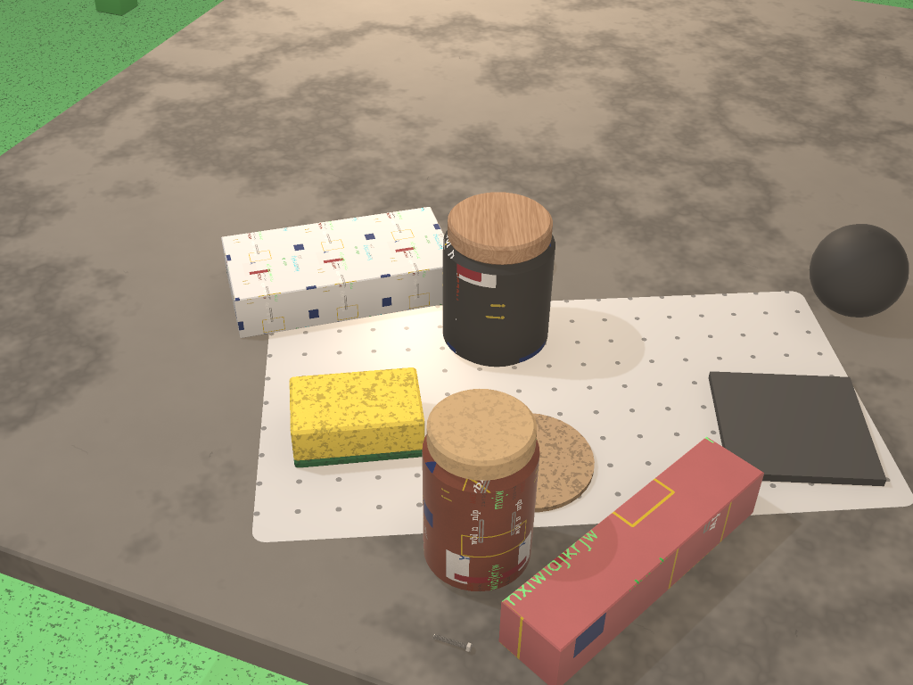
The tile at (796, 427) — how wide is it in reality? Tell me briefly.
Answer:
The tile at (796, 427): about 10 centimeters.
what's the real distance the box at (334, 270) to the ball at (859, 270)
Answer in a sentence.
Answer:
I'd say 39 centimeters.
